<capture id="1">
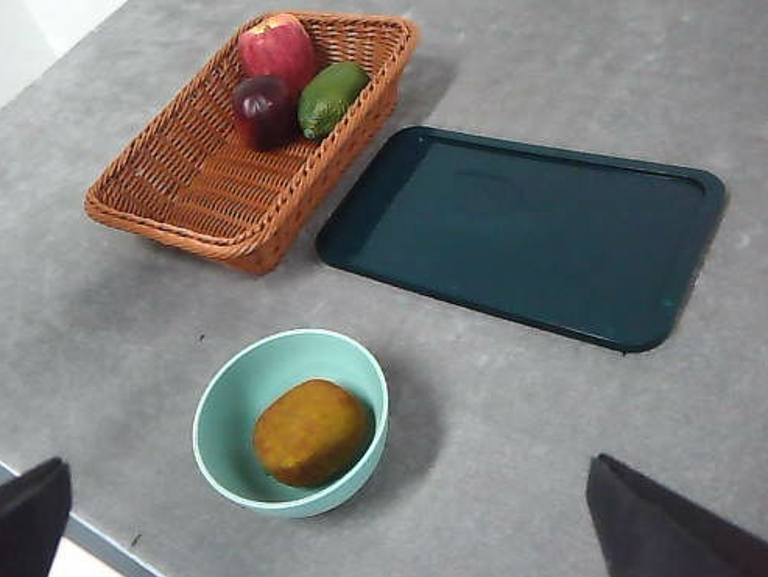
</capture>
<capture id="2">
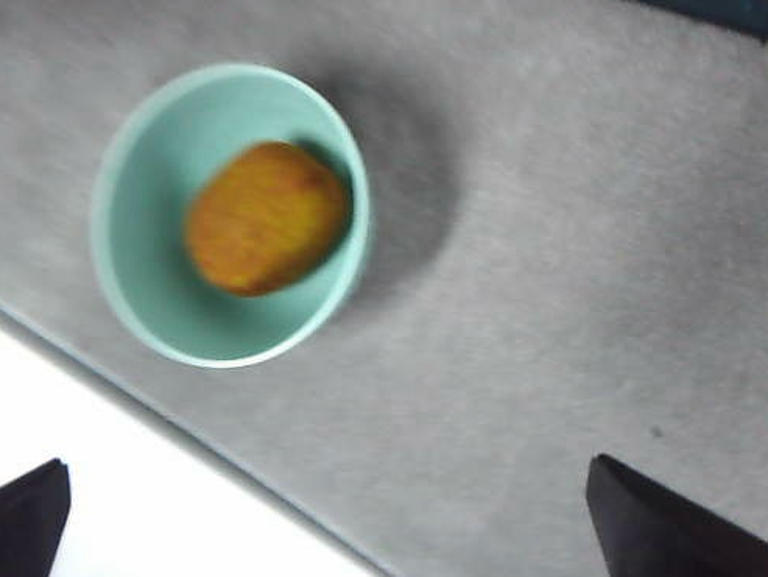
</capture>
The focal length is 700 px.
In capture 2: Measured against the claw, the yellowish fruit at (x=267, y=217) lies left.
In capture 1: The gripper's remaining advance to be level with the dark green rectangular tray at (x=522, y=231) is 0.398 m.
